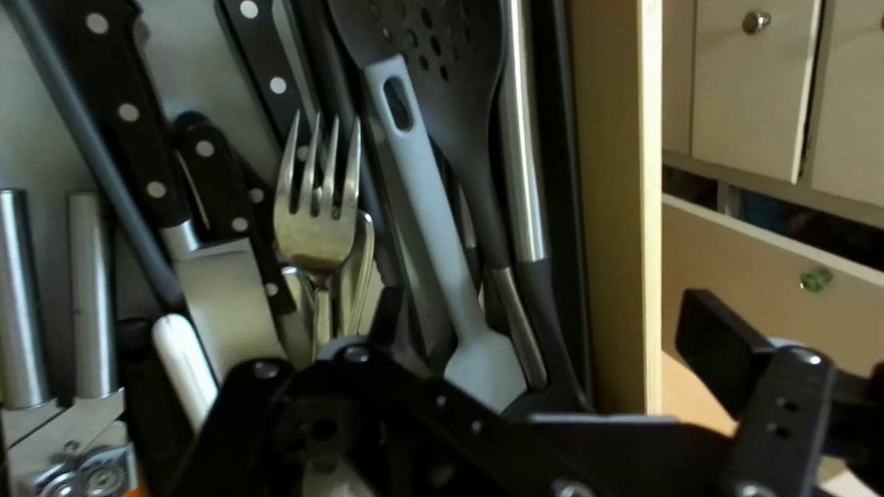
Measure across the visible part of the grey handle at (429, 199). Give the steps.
Physical span ≈ 1.9 cm
Edge pixels: (411, 205), (446, 194)
Span in the image = √((446 − 411)² + (205 − 194)²) = 37 px
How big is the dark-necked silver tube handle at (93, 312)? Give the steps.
Physical span ≈ 9.8 cm
Edge pixels: (88, 192), (97, 397)
Span in the image = √((97 − 88)² + (397 − 192)²) = 205 px
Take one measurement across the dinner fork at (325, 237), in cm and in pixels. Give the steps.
Physical span ≈ 3.8 cm
Edge pixels: (275, 232), (353, 240)
Span in the image = √((353 − 275)² + (240 − 232)²) = 78 px
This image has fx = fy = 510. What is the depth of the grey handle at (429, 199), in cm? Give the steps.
Distance = focal length × physical span ÷ span in the image = 510 × 1.9 ÷ 37 = 26.2 cm
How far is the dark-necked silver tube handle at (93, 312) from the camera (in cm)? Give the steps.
Distance = focal length × physical span ÷ span in the image = 510 × 9.8 ÷ 205 = 24.4 cm
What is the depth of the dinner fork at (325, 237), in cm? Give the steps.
Distance = focal length × physical span ÷ span in the image = 510 × 3.8 ÷ 78 = 24.8 cm
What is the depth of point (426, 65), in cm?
24.4
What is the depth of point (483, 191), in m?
0.269
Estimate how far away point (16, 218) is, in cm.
22.0
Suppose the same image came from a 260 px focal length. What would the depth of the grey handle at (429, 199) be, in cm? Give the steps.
Distance = focal length × physical span ÷ span in the image = 260 × 1.9 ÷ 37 = 13.4 cm
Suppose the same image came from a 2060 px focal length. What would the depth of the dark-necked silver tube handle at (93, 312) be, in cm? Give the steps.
Distance = focal length × physical span ÷ span in the image = 2060 × 9.8 ÷ 205 = 98.5 cm
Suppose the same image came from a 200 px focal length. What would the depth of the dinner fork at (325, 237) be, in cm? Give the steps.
Distance = focal length × physical span ÷ span in the image = 200 × 3.8 ÷ 78 = 9.7 cm
